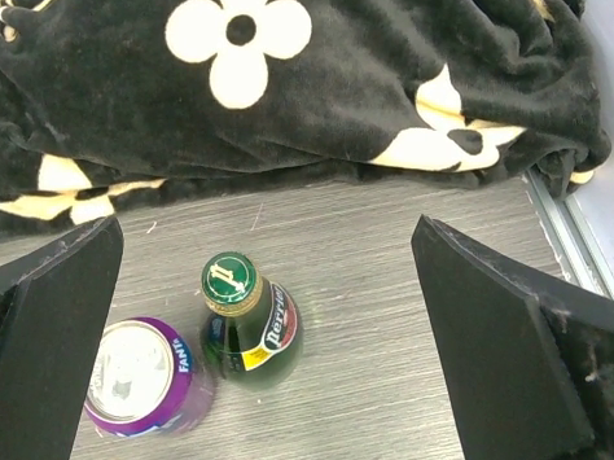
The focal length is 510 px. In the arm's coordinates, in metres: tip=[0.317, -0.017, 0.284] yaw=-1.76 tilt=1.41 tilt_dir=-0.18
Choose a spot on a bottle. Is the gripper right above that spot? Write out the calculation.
Bottle: pixel (251, 331)
Spot straight below the gripper: (285, 346)
Offset right in the picture: about -0.016 m
Offset up in the picture: about 0.001 m
Picture right, in the arm's axes = (cos(yaw), sin(yaw)) = (cos(-1.76), sin(-1.76)) = (-0.188, -0.982)
Picture up, in the arm's axes = (-sin(yaw), cos(yaw)) = (0.982, -0.188)
Move = offset right * picture right + offset up * picture up = -0.016 * (-0.188, -0.982) + 0.001 * (0.982, -0.188) = (0.004, 0.016) m
Target = tip + move = (0.317, -0.017) + (0.004, 0.016) = (0.321, -0.001) m
Length of the move = sqrt(0.004^2 + 0.016^2) = 0.016 m
Lined up (within 0.02 m)? 0.016 < 0.02, so yes
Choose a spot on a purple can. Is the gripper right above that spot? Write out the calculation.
Purple can: pixel (152, 385)
Spot straight below the gripper: (285, 346)
Offset right in the picture: about -0.073 m
Offset up in the picture: about -0.021 m
Picture right, in the arm's axes = (cos(yaw), sin(yaw)) = (cos(-1.76), sin(-1.76)) = (-0.188, -0.982)
Picture up, in the arm's axes = (-sin(yaw), cos(yaw)) = (0.982, -0.188)
Move = offset right * picture right + offset up * picture up = -0.073 * (-0.188, -0.982) + (-0.021) * (0.982, -0.188) = (-0.007, 0.076) m
Target = tip + move = (0.317, -0.017) + (-0.007, 0.076) = (0.310, 0.059) m
Length of the move = sqrt((-0.007)^2 + 0.076^2) = 0.076 m
Lined up (within 0.02 m)? 0.076 >= 0.02, so no
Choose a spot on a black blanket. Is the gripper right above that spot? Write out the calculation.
Black blanket: pixel (235, 22)
Spot straight below the gripper: (285, 346)
Offset right in the picture: about -0.033 m
Offset up in the picture: about 0.219 m
Picture right, in the arm's axes = (cos(yaw), sin(yaw)) = (cos(-1.76), sin(-1.76)) = (-0.188, -0.982)
Picture up, in the arm's axes = (-sin(yaw), cos(yaw)) = (0.982, -0.188)
Move = offset right * picture right + offset up * picture up = -0.033 * (-0.188, -0.982) + 0.219 * (0.982, -0.188) = (0.221, -0.009) m
Target = tip + move = (0.317, -0.017) + (0.221, -0.009) = (0.538, -0.026) m
Length of the move = sqrt(0.221^2 + (-0.009)^2) = 0.221 m
Lined up (within 0.02 m)? 0.221 >= 0.02, so no
